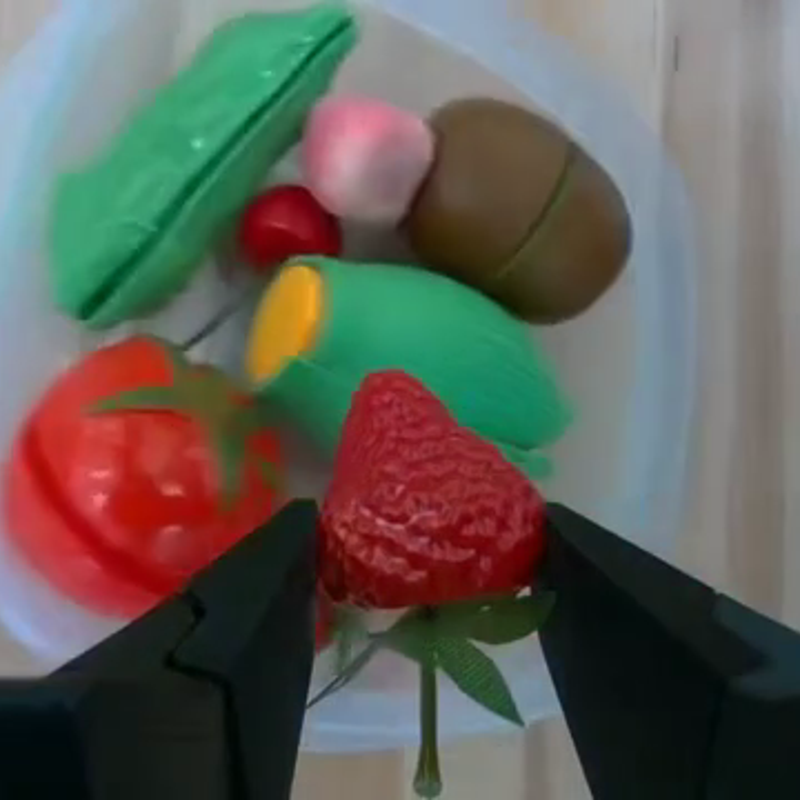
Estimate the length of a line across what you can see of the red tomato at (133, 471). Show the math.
True size ~ 5.8 cm
Opposite edges: (27, 557), (235, 390)
Size in pixels = sqrt((235 - 27)**2 + (557 - 390)**2) = 267 px
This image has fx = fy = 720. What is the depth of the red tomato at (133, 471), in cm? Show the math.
Depth = focal length * true size / size in pixels = 720 * 5.8 / 267 = 15.6 cm
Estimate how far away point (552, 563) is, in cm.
9.3
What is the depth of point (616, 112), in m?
0.306
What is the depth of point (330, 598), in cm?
10.1
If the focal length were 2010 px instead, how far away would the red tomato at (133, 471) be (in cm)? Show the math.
Depth = focal length * true size / size in pixels = 2010 * 5.8 / 267 = 43.7 cm
